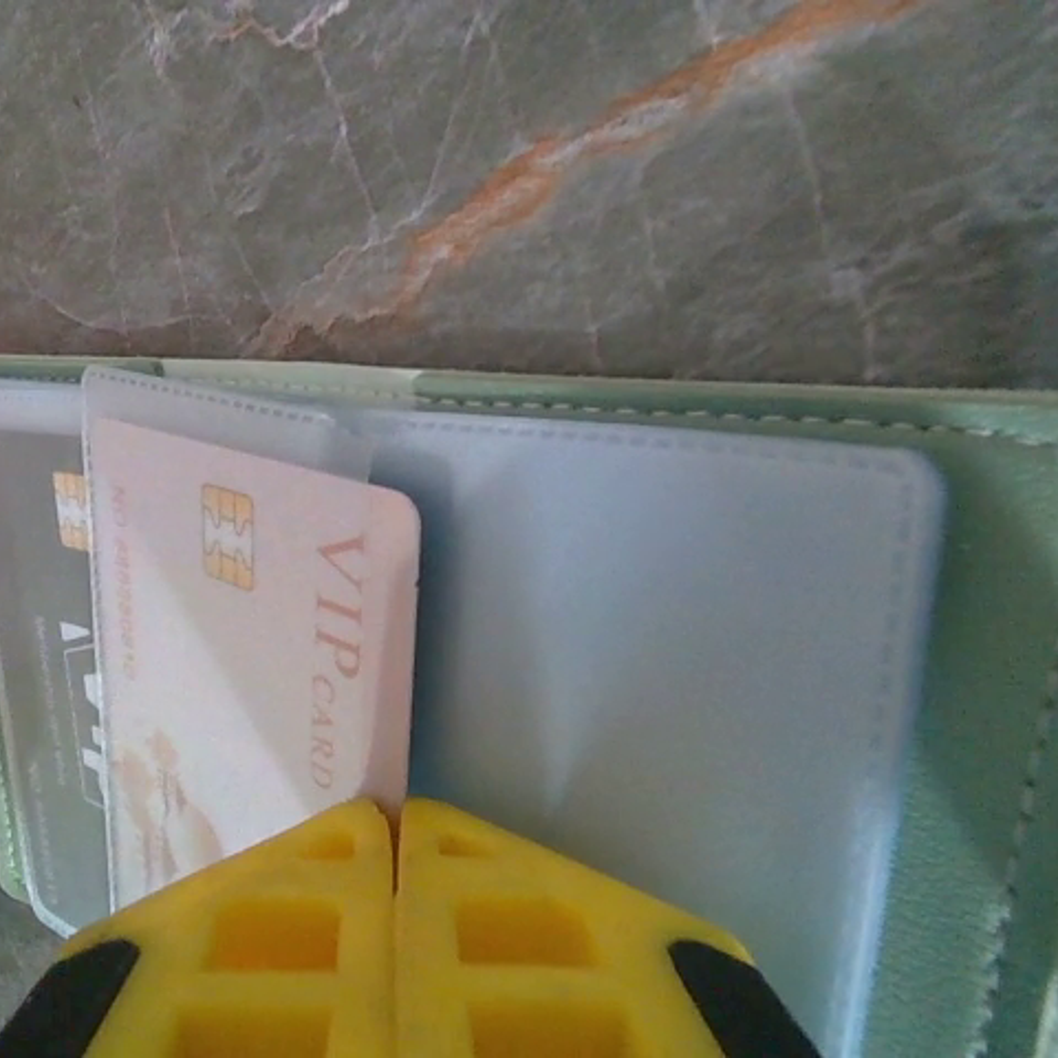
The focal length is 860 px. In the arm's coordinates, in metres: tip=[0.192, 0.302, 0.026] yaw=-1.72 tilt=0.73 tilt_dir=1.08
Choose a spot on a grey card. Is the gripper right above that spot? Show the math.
Grey card: at (18, 640)
Where the gripper would land: (464, 803)
Error right in the picture ~ -0.079 m
Error up in the picture ~ 0.005 m
Picture right, in the arm's axes = (cos(yaw), sin(yaw)) = (cos(-1.72), sin(-1.72)) = (-0.149, -0.989)
Picture up, in the arm's axes = (-sin(yaw), cos(yaw)) = (0.989, -0.149)
Move = error right * picture right + error up * picture up = -0.079 * (-0.149, -0.989) + 0.005 * (0.989, -0.149) = (0.017, 0.077) m
New position = tip + move = (0.192, 0.302) + (0.017, 0.077) = (0.209, 0.379) m
Length of the move = sqrt(0.017**2 + 0.077**2) = 0.079 m
Lined up (within 0.02 m)? 0.079 >= 0.02, so no
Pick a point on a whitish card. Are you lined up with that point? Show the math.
Whitish card: at (270, 662)
Where the gripper would land: (464, 803)
Error right in the picture ~ -0.017 m
Error up in the picture ~ 0.018 m
Picture right, in the arm's axes = (cos(yaw), sin(yaw)) = (cos(-1.72), sin(-1.72)) = (-0.149, -0.989)
Picture up, in the arm's axes = (-sin(yaw), cos(yaw)) = (0.989, -0.149)
Move = error right * picture right + error up * picture up = -0.017 * (-0.149, -0.989) + 0.018 * (0.989, -0.149) = (0.020, 0.014) m
New position = tip + move = (0.192, 0.302) + (0.020, 0.014) = (0.212, 0.316) m
Length of the move = sqrt(0.020**2 + 0.014**2) = 0.024 m
Lined up (within 0.02 m)? 0.024 >= 0.02, so no
